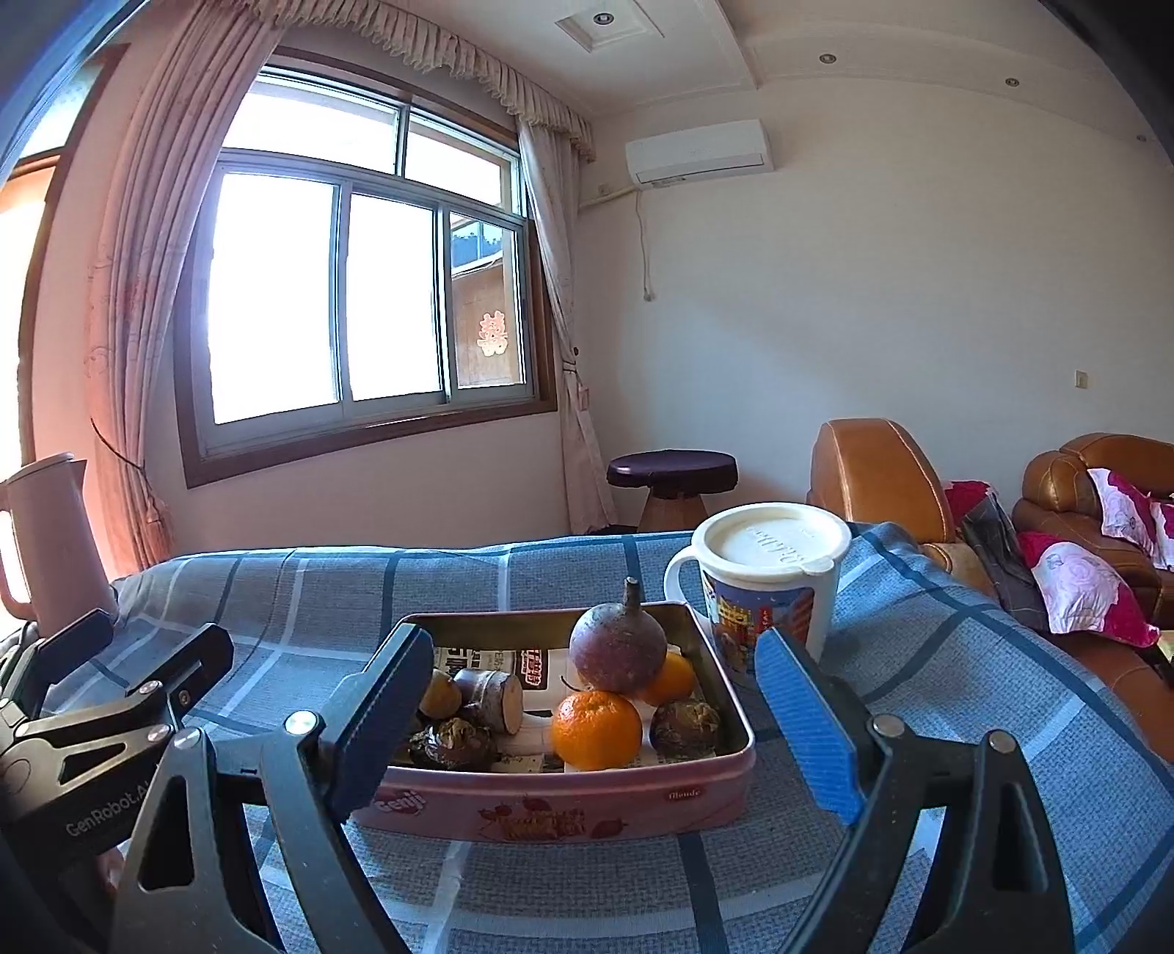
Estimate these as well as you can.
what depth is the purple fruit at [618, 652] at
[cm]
Approx. 21.9 centimeters.
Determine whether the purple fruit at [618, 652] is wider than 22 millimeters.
Yes.
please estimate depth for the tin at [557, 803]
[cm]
Approx. 15.5 centimeters.
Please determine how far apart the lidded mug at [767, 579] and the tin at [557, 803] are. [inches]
Approx. 5.9 inches.
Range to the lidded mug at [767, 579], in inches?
Approx. 8.6 inches.
